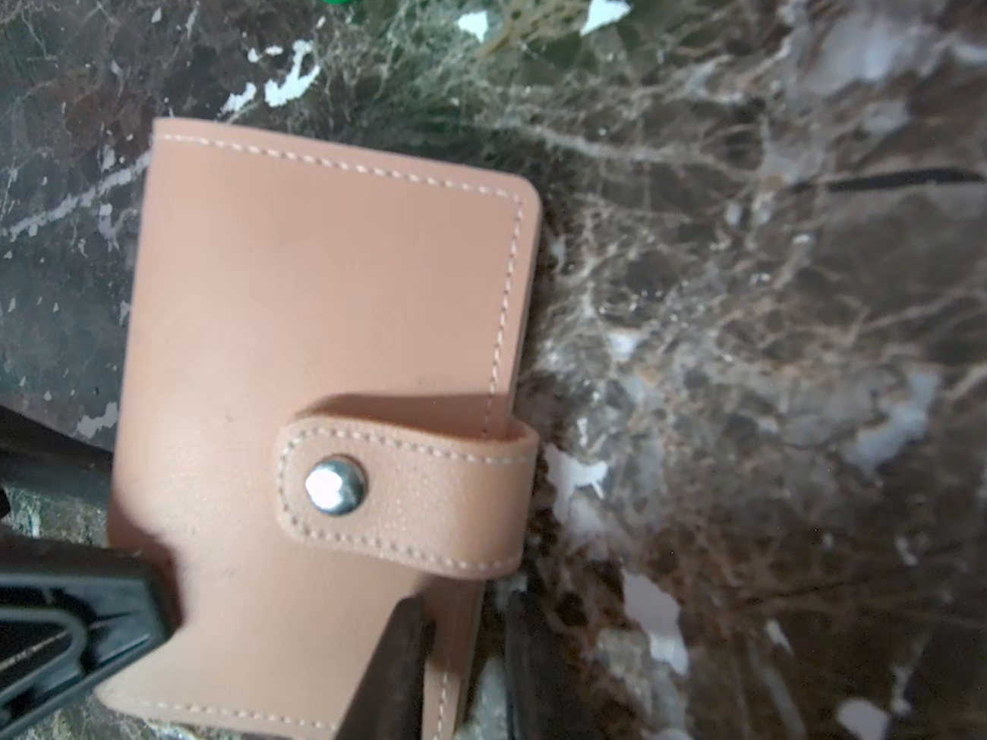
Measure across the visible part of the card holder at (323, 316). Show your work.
True size ≈ 7.7 cm
Opposite edges: (119, 428), (532, 476)
Size in pixels = √((532 - 119)² + (476 - 428)²) = 416 px
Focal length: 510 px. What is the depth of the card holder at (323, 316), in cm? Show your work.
Distance = focal length × true size / size in pixels = 510 × 7.7 / 416 = 9.4 cm
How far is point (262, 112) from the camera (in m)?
0.144
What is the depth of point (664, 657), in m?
0.084
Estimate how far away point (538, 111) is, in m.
0.100
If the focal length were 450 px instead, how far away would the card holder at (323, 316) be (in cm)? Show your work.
Distance = focal length × true size / size in pixels = 450 × 7.7 / 416 = 8.3 cm
